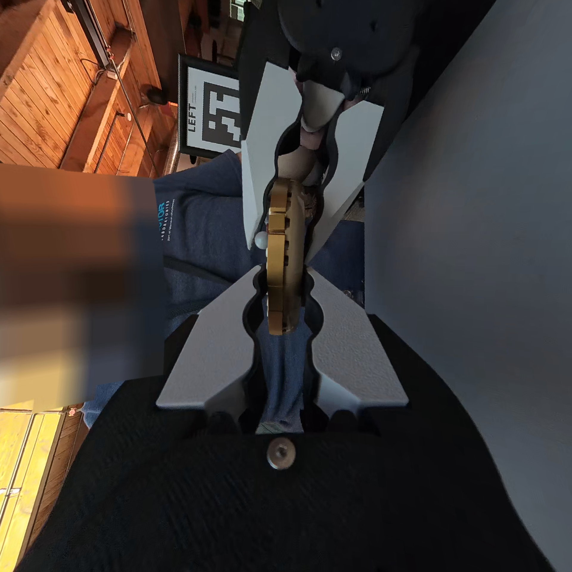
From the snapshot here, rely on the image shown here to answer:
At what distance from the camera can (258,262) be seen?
31.2cm

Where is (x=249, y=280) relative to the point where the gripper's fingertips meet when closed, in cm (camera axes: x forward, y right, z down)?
(-3.7, -1.6, 1.1)

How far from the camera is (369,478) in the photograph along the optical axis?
0.153 ft

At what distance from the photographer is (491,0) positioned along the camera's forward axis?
0.150 meters

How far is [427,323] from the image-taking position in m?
0.170

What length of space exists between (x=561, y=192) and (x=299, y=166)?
0.167 metres

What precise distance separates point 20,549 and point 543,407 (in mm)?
5223

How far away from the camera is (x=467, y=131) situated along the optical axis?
0.158 metres

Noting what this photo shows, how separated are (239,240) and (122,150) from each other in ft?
19.780

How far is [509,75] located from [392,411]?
195 mm

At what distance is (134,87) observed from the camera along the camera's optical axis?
15.847 feet

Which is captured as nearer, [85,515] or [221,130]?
[85,515]

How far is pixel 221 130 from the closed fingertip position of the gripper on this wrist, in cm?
78.9

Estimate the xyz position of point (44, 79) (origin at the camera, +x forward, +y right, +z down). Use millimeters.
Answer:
(2924, -2943, -2521)

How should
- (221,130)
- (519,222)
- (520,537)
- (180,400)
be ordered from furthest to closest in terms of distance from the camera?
(221,130) > (519,222) > (180,400) > (520,537)

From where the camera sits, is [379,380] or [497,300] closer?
[379,380]

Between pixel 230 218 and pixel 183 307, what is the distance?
13.5cm

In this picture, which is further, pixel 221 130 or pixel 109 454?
pixel 221 130

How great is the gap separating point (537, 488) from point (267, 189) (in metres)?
0.189

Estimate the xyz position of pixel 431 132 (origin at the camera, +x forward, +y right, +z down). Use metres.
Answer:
(0.192, 0.116, -0.123)

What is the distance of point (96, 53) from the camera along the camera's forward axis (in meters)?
3.258

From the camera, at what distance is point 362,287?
275 mm

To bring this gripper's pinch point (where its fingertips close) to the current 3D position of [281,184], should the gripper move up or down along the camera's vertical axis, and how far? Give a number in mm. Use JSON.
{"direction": "up", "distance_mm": 39}

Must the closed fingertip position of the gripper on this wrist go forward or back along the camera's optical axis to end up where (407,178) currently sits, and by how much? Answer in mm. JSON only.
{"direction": "forward", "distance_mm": 61}

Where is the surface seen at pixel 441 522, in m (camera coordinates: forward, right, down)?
(0.041, 0.027, 0.041)

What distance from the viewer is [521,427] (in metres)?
0.108

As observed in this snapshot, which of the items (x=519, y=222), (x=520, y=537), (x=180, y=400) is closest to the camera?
(x=520, y=537)
